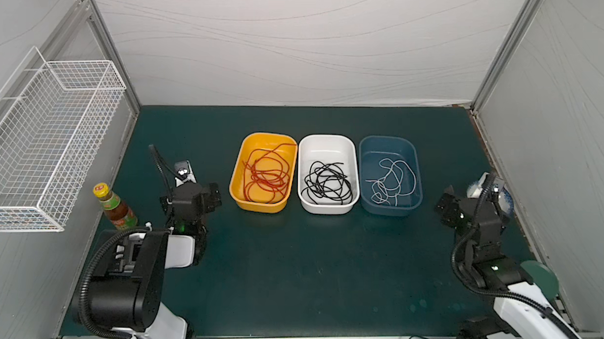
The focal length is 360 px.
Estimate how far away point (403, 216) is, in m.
0.97
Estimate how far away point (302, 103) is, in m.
1.28
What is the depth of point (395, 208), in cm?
94.5
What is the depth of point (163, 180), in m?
0.70
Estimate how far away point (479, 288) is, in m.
0.59
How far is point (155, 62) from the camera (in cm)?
112.2
